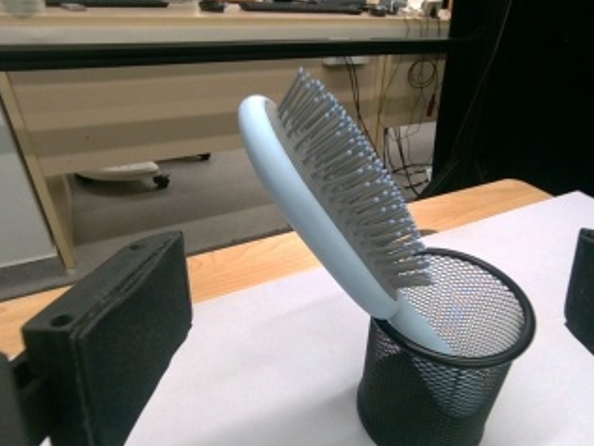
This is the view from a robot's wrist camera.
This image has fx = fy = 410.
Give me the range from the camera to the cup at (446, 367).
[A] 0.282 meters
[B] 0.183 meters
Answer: B
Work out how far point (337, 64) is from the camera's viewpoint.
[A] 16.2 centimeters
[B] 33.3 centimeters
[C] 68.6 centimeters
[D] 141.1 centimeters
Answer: D
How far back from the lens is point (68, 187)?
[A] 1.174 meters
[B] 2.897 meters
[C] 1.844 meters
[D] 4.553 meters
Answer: C
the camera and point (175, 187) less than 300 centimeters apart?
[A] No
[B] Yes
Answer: B
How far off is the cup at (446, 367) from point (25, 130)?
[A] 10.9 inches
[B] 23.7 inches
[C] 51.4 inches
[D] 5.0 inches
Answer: C
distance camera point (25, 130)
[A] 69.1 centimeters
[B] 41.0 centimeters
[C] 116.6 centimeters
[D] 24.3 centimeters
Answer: C
